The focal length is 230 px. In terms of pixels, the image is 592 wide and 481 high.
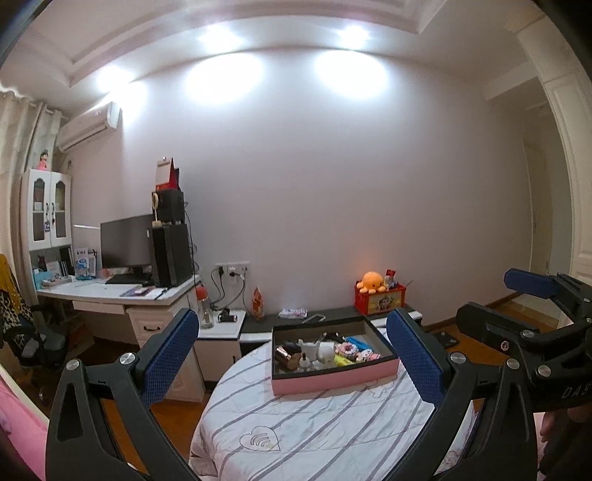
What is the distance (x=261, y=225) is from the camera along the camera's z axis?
153.9cm

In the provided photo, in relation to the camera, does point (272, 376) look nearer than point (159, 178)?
Yes

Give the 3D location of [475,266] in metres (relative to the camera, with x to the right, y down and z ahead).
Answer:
(1.801, 0.223, 1.677)

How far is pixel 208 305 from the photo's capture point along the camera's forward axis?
1302mm

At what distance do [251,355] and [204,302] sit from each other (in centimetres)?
82.9

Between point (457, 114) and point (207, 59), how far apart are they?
7.872 feet

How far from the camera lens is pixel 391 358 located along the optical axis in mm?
416

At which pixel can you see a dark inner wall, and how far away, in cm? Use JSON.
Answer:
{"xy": [364, 328], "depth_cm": 63.2}

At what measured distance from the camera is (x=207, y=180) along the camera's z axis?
58.67 inches

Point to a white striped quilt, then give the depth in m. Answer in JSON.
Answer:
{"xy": [314, 437], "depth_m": 0.279}

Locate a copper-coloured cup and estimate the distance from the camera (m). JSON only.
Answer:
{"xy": [288, 355], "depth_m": 0.492}

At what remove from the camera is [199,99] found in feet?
4.679

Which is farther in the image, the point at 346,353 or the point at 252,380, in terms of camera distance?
the point at 346,353

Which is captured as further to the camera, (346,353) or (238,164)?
(238,164)

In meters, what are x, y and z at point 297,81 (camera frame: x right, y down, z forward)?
(0.054, -1.257, 1.454)

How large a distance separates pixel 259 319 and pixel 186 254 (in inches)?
25.74

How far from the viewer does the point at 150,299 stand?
3.237 feet

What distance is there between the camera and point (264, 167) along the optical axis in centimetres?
150.4

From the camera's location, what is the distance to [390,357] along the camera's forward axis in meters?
0.416

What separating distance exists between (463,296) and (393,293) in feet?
3.362
